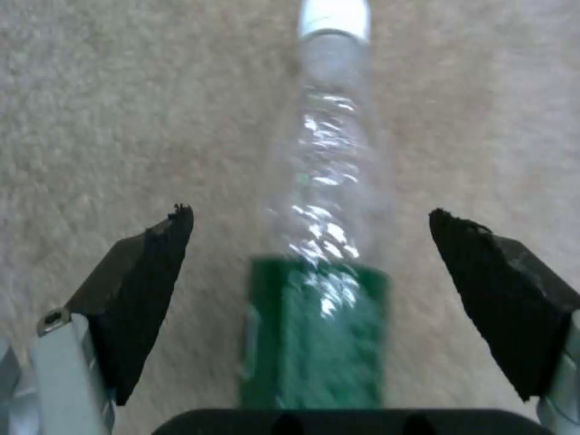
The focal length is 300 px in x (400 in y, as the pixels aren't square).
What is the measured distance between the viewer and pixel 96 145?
0.131m

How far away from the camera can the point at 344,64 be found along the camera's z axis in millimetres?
144

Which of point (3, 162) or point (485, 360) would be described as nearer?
point (3, 162)

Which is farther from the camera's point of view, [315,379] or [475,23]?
[475,23]

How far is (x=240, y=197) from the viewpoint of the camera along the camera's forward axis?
0.149 metres

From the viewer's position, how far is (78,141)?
129 millimetres

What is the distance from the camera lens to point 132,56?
13.6cm

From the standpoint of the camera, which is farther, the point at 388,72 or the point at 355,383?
the point at 388,72

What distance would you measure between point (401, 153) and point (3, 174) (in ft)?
0.641

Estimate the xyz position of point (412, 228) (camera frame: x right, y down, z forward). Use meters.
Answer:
(0.074, 0.004, 0.179)

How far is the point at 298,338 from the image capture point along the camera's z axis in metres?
0.101

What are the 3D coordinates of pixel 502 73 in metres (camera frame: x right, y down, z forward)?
(0.148, -0.076, 0.203)

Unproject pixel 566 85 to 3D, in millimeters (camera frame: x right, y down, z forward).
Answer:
(208, -76, 222)

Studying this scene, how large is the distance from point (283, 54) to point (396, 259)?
10.9 centimetres

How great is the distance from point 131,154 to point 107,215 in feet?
0.076

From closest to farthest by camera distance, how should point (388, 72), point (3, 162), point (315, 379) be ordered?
point (315, 379)
point (3, 162)
point (388, 72)

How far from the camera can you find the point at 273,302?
0.105 m

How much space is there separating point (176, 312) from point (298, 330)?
2.68 inches

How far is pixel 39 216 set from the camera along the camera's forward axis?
0.406ft

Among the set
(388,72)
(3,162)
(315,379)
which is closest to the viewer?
(315,379)

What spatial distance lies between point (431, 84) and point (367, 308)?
13.3cm

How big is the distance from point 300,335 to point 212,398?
6.7cm

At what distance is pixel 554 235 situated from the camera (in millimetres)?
214
